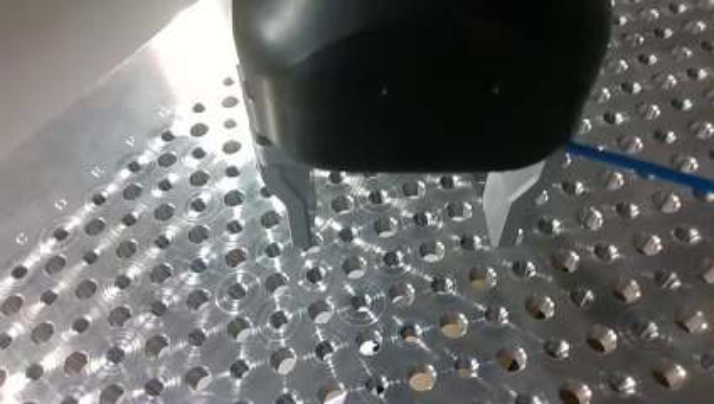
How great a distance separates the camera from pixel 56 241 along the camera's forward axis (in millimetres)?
203

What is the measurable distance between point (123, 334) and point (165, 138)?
0.091 metres

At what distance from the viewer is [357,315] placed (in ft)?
0.564

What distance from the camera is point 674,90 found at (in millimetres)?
209

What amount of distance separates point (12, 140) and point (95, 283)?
10.1cm

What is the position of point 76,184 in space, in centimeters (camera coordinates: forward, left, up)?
(21.9, 12.2, 1.4)

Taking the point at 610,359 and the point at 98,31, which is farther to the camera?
the point at 98,31

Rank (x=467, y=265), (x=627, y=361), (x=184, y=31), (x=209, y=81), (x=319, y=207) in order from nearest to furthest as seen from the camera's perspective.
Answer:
(x=627, y=361), (x=467, y=265), (x=319, y=207), (x=209, y=81), (x=184, y=31)

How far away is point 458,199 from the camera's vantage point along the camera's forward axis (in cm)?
19.3

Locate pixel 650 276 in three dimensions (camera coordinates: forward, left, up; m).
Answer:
(0.168, -0.094, -0.019)

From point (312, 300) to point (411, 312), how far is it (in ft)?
0.113

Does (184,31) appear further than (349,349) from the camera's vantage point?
Yes

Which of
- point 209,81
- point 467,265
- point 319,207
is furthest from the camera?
point 209,81

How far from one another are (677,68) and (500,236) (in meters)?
0.123

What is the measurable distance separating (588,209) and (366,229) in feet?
0.263

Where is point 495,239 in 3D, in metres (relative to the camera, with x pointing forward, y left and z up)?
(0.170, -0.044, -0.007)

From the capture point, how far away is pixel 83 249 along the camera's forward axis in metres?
0.200

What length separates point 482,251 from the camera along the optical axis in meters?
0.180

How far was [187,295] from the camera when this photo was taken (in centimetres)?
18.4

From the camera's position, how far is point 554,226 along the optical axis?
0.595 feet

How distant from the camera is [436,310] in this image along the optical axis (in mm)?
170

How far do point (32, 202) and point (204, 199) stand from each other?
0.248 ft

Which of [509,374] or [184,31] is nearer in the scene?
[509,374]
